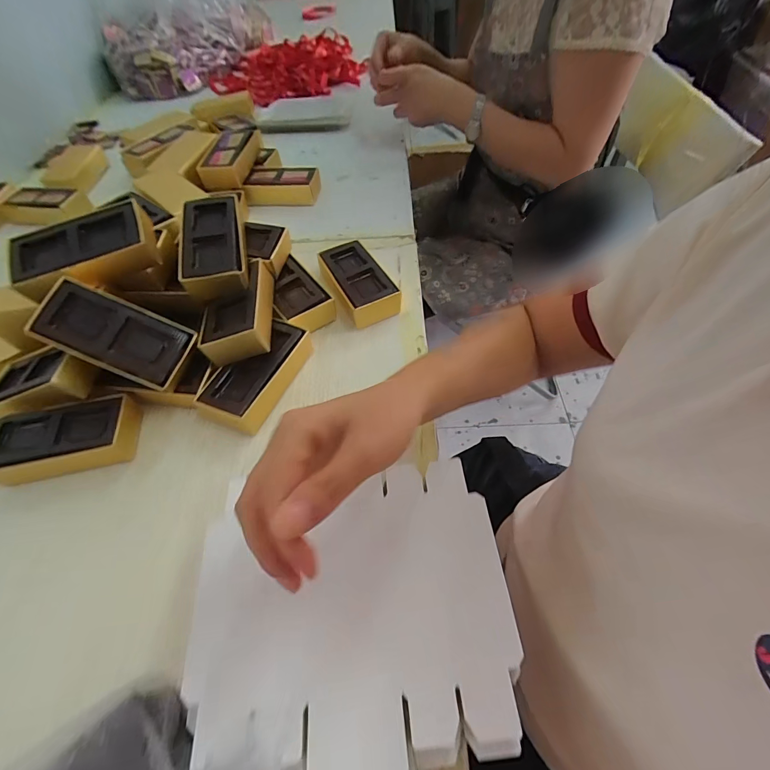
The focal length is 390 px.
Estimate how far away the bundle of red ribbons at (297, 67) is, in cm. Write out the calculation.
Edges: (212, 89), (353, 54)
True span: about 33.9 cm
Apparent span = sqrt((353 - 212)^2 + (89 - 54)^2) = 145 px
Distance from the camera = focal length * true span / apparent span = 390 * 33.9 / 145 = 91.2 cm
